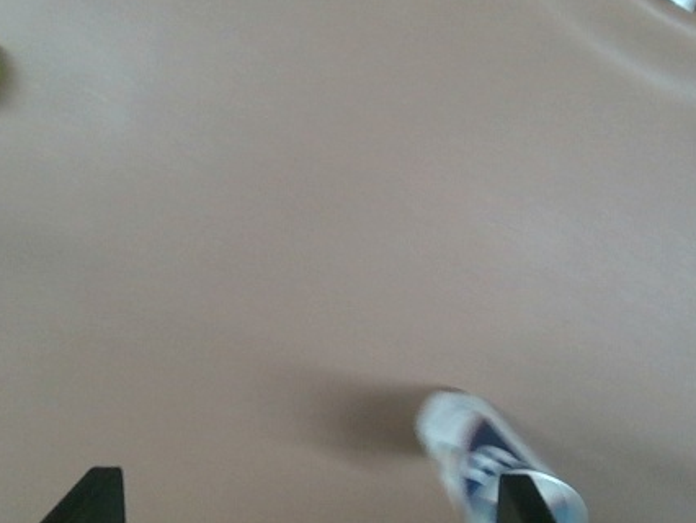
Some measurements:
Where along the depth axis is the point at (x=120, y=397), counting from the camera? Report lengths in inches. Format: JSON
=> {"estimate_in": 24.4}
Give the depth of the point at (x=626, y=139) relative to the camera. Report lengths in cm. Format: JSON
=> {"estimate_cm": 63.1}
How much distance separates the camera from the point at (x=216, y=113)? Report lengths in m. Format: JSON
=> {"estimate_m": 0.599}
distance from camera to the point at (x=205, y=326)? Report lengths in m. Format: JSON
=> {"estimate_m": 0.618}
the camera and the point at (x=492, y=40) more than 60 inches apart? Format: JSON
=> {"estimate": false}
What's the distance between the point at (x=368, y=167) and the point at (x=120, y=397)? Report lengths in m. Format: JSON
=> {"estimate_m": 0.331}
